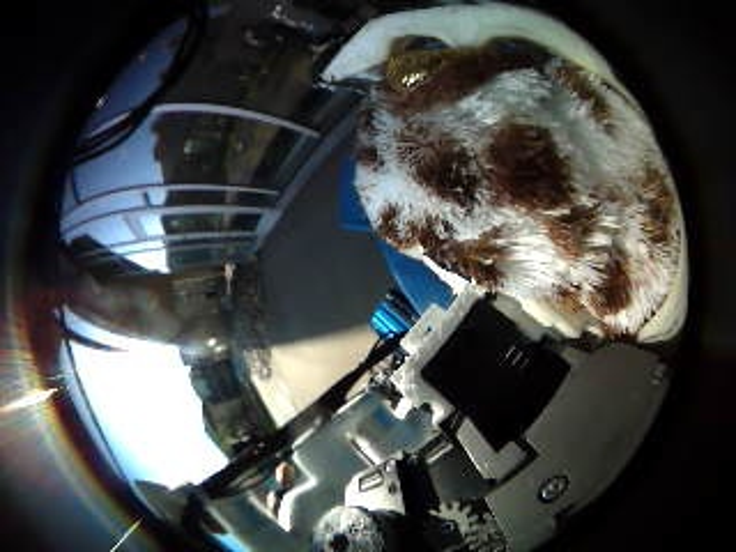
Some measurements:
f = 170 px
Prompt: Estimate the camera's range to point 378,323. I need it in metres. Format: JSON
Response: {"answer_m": 0.616}

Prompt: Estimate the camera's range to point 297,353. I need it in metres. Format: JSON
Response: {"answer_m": 2.832}

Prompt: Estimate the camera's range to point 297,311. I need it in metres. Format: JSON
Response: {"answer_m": 2.576}

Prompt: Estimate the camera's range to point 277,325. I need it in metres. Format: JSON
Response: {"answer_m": 3.374}

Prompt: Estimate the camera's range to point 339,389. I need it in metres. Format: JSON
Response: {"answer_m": 0.256}

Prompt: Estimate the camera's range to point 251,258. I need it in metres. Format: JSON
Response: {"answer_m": 4.041}

